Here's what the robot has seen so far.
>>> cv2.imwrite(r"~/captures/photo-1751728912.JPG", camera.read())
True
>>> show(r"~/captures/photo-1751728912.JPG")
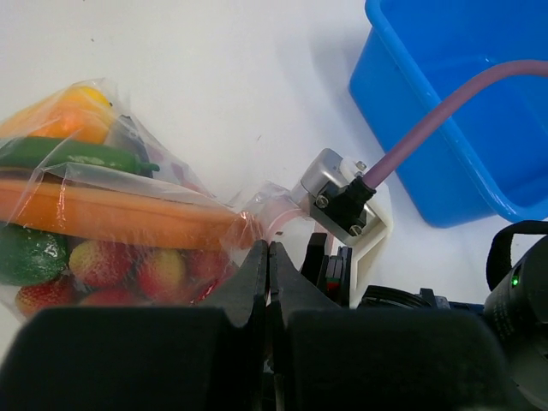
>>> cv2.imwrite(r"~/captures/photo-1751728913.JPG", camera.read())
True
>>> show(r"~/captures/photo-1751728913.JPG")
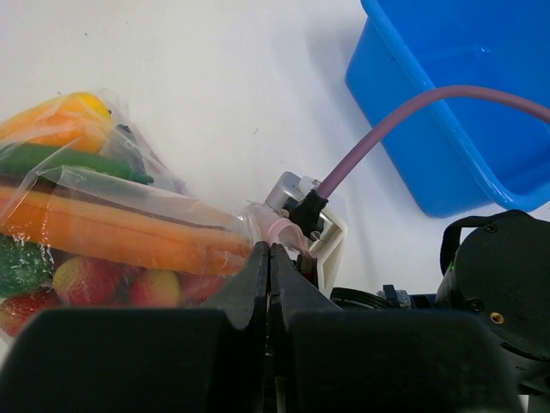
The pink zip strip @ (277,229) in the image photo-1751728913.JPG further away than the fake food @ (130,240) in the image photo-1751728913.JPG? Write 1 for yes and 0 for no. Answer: 0
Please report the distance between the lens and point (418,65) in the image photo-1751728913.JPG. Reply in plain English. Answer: From the lens, point (418,65) in the image photo-1751728913.JPG is about 34.7 cm away.
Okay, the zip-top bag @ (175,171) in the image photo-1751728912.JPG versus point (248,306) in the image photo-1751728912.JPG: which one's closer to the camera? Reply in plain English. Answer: Weighing the zip-top bag @ (175,171) in the image photo-1751728912.JPG against point (248,306) in the image photo-1751728912.JPG for camera distance, the nearer is point (248,306) in the image photo-1751728912.JPG.
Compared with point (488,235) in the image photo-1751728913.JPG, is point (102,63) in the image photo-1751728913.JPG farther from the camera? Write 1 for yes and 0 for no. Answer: 1
